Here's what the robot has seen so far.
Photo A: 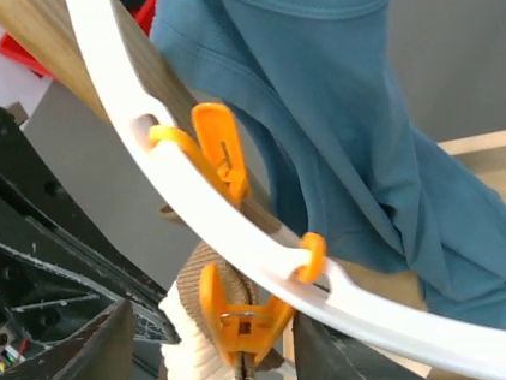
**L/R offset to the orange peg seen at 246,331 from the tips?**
right by 0.011 metres

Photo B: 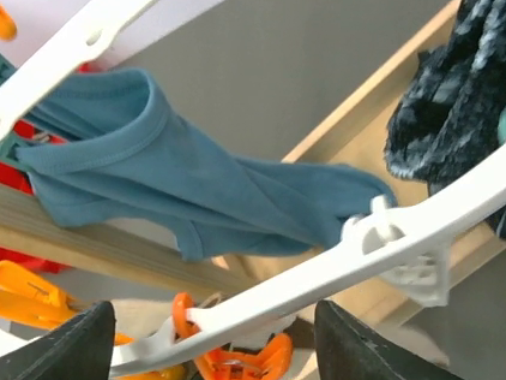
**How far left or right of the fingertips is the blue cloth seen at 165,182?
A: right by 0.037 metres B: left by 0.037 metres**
B

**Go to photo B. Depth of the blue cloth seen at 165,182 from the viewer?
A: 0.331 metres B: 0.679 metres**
A

